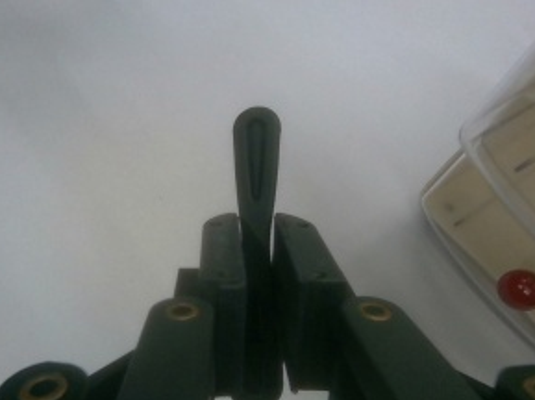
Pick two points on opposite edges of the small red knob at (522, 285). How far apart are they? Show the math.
True size ≈ 1.6 cm
Edges: (522, 271), (522, 310)
Apparent size = 310 - 271 = 39 px
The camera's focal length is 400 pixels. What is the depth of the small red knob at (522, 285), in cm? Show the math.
Distance = focal length * true size / apparent size = 400 * 1.6 / 39 = 16.4 cm
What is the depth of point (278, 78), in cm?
29.3
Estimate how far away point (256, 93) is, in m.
0.286
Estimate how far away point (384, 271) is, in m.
0.233
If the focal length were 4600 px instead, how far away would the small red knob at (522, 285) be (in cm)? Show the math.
Distance = focal length * true size / apparent size = 4600 * 1.6 / 39 = 188.7 cm
